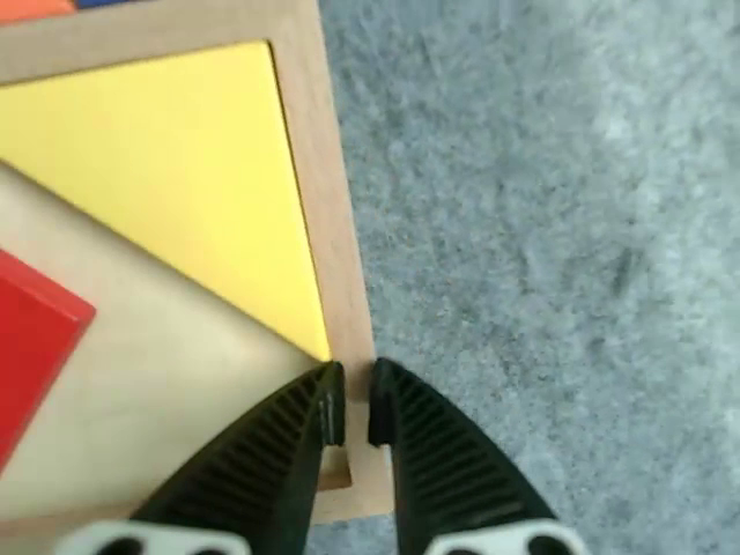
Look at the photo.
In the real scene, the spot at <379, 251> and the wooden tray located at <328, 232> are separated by 19 mm, point to point.
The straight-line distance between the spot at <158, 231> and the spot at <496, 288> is 83 mm.
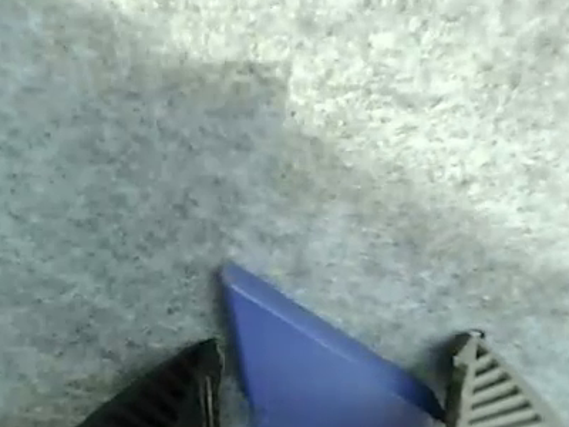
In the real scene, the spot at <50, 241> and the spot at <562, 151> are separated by 85 mm, point to point.
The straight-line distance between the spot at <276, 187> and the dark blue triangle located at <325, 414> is 42 mm.
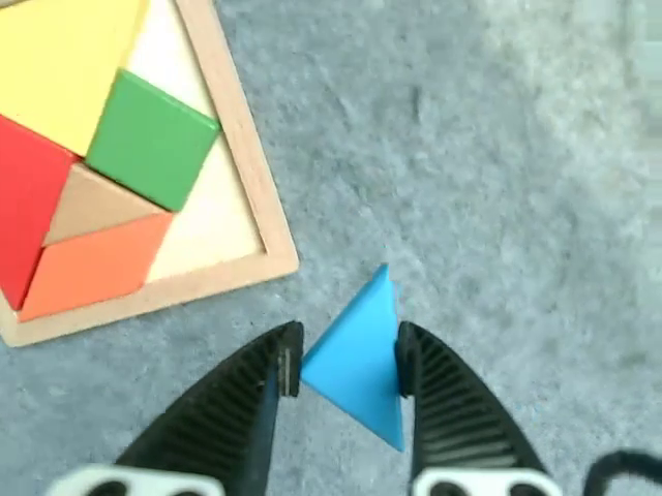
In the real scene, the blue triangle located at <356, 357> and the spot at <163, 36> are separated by 127 mm, point to point.
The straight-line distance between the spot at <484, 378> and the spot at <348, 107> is 130 mm.
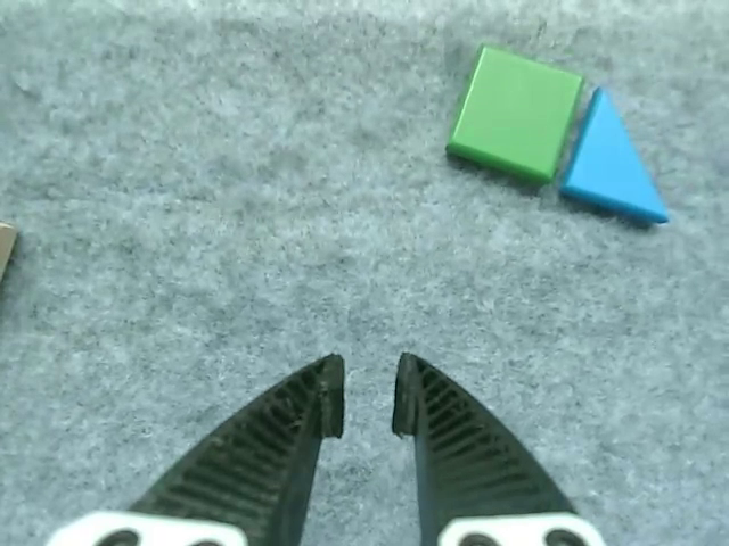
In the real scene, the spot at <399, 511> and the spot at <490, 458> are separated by 88 mm, point to point.
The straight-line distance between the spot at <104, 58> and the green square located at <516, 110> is 140 mm.
